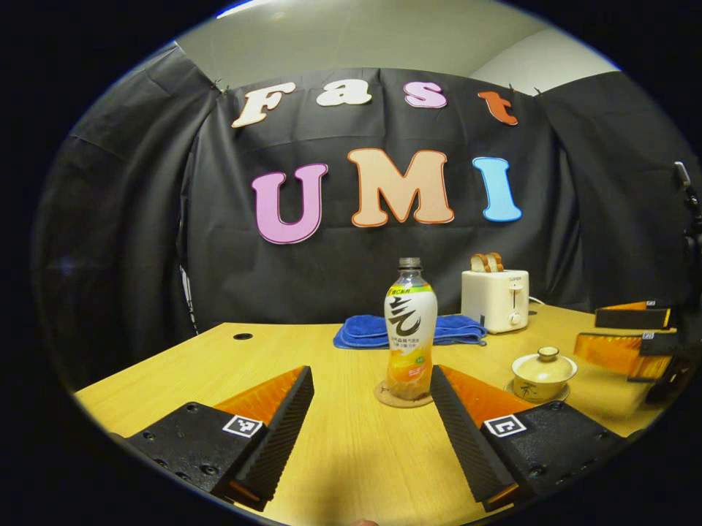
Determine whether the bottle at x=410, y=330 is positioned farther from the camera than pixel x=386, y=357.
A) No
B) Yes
A) No
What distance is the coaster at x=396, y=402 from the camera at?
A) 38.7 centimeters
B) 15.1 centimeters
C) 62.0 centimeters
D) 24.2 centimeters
D) 24.2 centimeters
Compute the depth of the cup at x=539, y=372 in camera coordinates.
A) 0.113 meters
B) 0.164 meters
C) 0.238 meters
B) 0.164 meters
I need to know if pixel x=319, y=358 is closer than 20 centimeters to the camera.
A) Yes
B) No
B) No
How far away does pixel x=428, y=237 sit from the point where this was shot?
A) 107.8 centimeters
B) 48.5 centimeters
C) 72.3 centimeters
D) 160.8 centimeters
C) 72.3 centimeters
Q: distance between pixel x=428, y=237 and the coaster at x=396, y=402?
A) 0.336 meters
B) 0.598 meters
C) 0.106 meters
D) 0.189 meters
B) 0.598 meters
